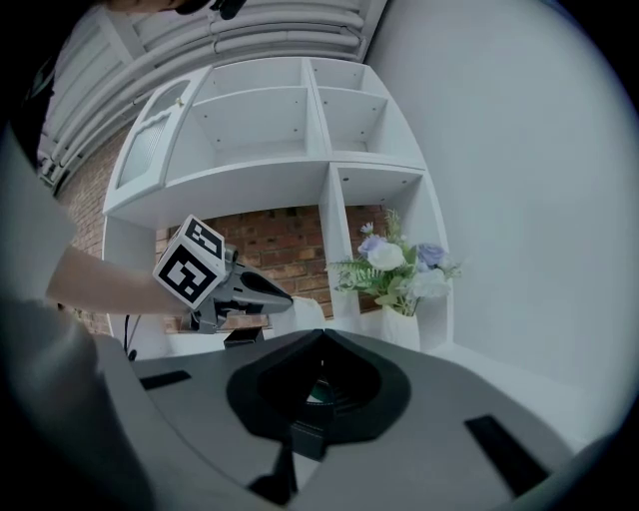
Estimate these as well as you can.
Let me know the depth of the spot located at (300, 310). Answer in mm. Digits only.
Answer: 228
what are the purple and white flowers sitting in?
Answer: they're in a white vase.
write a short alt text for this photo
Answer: a fisheye view of a white shelving unit with flowers and a hand-held gripper in front of a brick wall.
depth of pixel (356, 127)
Answer in mm. Digits only.
Answer: 507
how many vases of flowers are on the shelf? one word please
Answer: one
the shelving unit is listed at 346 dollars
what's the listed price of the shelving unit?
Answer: 346 dollars
